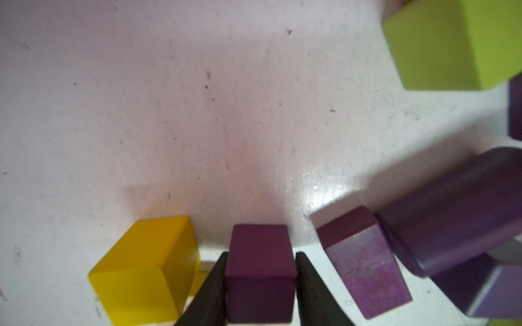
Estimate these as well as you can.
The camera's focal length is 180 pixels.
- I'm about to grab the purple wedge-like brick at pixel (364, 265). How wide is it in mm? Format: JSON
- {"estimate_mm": 27}
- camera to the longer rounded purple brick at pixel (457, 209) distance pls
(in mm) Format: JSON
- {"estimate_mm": 72}
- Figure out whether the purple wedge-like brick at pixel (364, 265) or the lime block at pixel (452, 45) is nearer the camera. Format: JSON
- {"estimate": "lime block"}
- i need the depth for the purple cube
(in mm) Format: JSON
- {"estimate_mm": 72}
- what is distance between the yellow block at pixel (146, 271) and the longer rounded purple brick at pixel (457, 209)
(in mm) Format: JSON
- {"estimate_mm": 122}
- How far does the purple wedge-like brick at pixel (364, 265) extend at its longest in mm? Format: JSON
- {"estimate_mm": 58}
